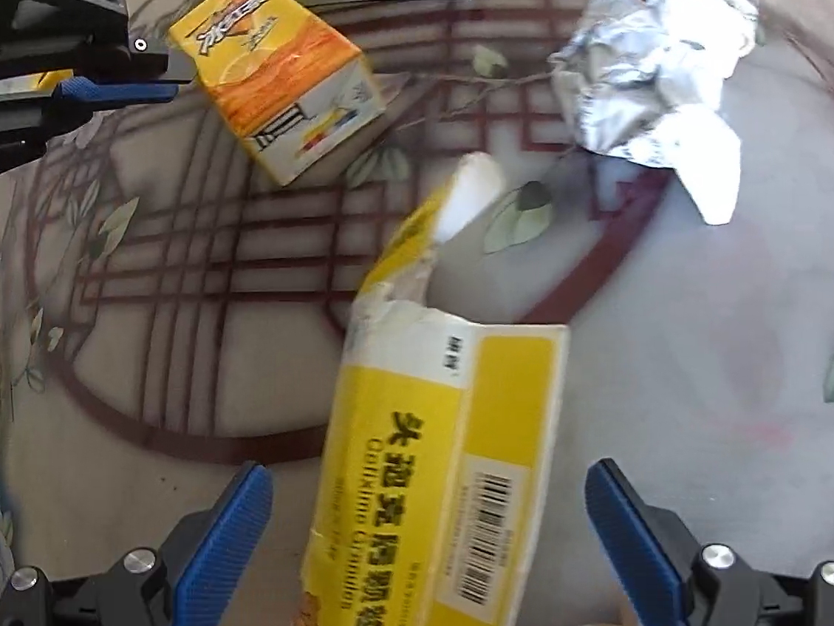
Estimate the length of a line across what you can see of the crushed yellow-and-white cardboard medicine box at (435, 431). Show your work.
True size ≈ 5.7 cm
Endpoints: (333, 412), (551, 453)
Size in the image = √((551 − 333)² + (453 − 412)²) = 222 px
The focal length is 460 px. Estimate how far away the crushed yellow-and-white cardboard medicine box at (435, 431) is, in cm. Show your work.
Depth = focal length × true size / size in the image = 460 × 5.7 / 222 = 11.8 cm
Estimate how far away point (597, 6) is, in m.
0.114
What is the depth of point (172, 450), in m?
0.166
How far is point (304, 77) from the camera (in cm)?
14.3
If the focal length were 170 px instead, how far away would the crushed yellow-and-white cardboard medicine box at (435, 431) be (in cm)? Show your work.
Depth = focal length × true size / size in the image = 170 × 5.7 / 222 = 4.4 cm
